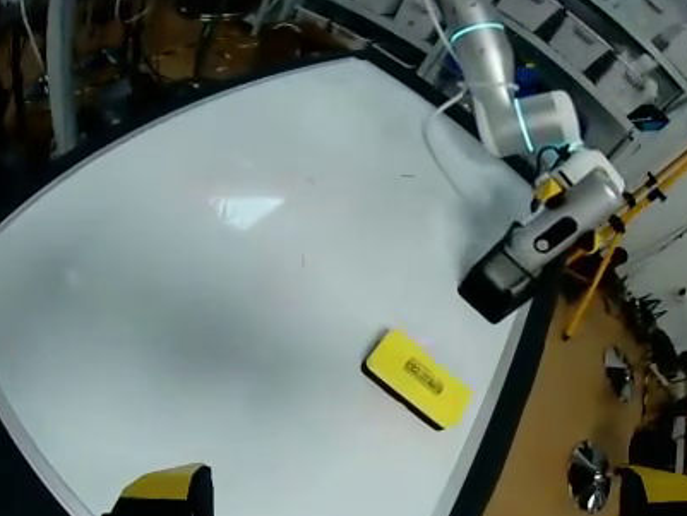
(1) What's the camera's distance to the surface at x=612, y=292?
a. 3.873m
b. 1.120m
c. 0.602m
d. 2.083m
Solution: d.
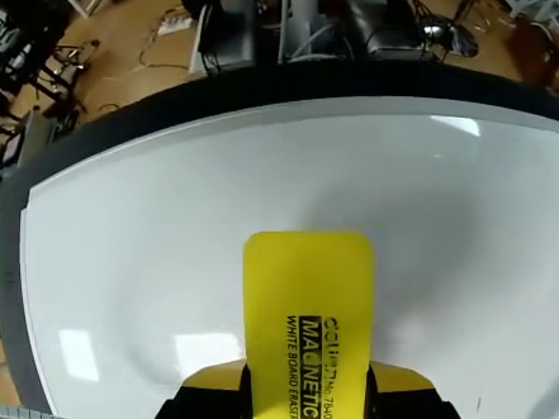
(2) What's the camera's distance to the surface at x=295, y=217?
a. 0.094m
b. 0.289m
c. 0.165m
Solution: c.
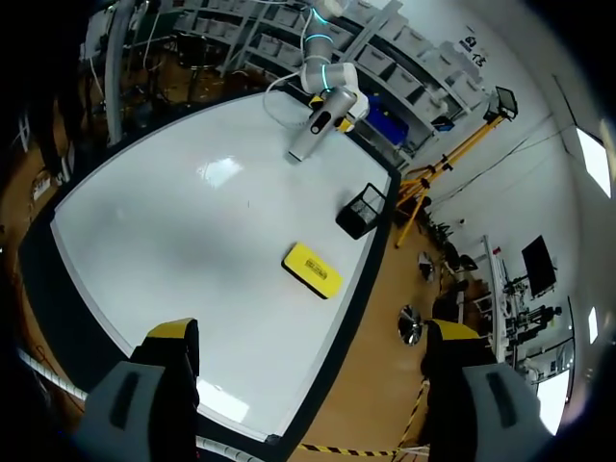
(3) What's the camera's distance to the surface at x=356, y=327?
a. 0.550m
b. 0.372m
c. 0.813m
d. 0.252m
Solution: b.
